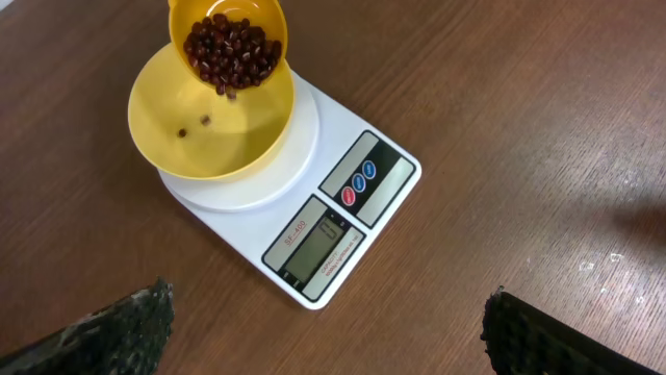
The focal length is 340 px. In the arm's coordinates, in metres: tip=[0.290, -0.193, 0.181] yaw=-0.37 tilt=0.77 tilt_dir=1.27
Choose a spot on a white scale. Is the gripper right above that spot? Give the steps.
White scale: pixel (302, 217)
Where the gripper would land: (348, 300)
Offset right in the image ≈ -0.036 m
Offset up in the image ≈ 0.064 m
Image right, in the arm's axes = (cos(yaw), sin(yaw)) = (cos(-0.37), sin(-0.37)) = (0.932, -0.362)
Image up, in the arm's axes = (-sin(yaw), cos(yaw)) = (0.362, 0.932)
Move = offset right × image right + offset up × image up = -0.036 × (0.932, -0.362) + 0.064 × (0.362, 0.932) = (-0.010, 0.073) m
New position = tip + move = (0.290, -0.193) + (-0.010, 0.073) = (0.280, -0.120) m
Length of the move = √((-0.010)² + 0.073²) = 0.074 m
Lined up (within 0.02 m)? 0.074 ≥ 0.02, so no
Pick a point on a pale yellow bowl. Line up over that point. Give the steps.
Pale yellow bowl: pixel (225, 149)
Where the gripper would land: (348, 300)
Offset right in the image ≈ -0.097 m
Offset up in the image ≈ 0.116 m
Image right, in the arm's axes = (cos(yaw), sin(yaw)) = (cos(-0.37), sin(-0.37)) = (0.932, -0.362)
Image up, in the arm's axes = (-sin(yaw), cos(yaw)) = (0.362, 0.932)
Move = offset right × image right + offset up × image up = -0.097 × (0.932, -0.362) + 0.116 × (0.362, 0.932) = (-0.048, 0.143) m
New position = tip + move = (0.290, -0.193) + (-0.048, 0.143) = (0.242, -0.050) m
Length of the move = √((-0.048)² + 0.143²) = 0.151 m
Lined up before moving (within 0.02 m)? 0.151 ≥ 0.02, so no
